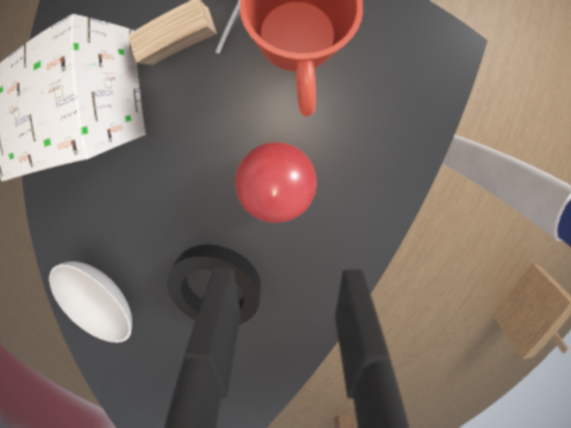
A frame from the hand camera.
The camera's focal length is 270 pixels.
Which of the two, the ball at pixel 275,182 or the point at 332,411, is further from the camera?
point at 332,411
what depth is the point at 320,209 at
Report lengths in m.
0.268
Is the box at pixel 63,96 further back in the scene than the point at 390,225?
no
